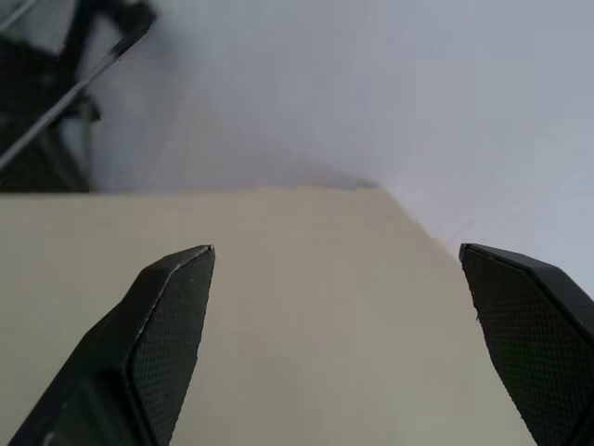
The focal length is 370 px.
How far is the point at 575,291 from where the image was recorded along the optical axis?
0.224 ft

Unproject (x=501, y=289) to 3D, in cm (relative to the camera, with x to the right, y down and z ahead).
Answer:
(4.6, 1.4, 8.3)

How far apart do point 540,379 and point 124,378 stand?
75mm

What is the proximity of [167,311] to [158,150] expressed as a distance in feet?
2.962

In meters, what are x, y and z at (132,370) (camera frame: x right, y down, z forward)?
(-0.026, 0.023, 0.057)

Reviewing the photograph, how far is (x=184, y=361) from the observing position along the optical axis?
7.9 cm

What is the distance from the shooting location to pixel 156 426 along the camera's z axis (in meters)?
0.064

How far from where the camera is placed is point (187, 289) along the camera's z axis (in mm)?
82

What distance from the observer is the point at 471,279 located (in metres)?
0.097

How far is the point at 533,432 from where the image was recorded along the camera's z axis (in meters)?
0.072

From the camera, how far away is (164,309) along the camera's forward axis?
69mm

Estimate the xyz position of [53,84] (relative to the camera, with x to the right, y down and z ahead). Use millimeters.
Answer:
(-579, -336, 862)

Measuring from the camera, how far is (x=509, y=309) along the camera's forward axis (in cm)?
8.0

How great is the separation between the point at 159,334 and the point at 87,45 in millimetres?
997

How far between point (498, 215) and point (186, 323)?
70.8cm

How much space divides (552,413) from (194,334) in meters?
0.074

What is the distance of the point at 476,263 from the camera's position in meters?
0.094

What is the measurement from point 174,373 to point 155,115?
0.902 m
